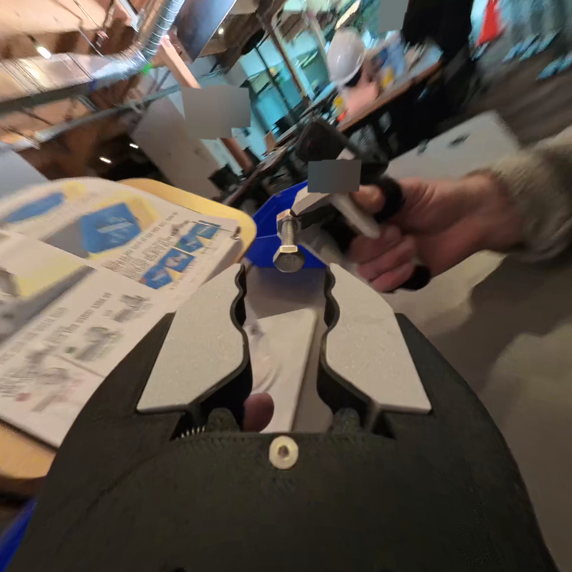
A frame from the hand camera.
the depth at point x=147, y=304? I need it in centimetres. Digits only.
25.5
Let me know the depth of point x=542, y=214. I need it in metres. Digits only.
0.216
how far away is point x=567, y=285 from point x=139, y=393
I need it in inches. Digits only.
13.1
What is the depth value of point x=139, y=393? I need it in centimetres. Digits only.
6.4
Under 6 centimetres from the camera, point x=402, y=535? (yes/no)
Yes.
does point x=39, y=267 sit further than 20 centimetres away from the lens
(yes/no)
Yes.
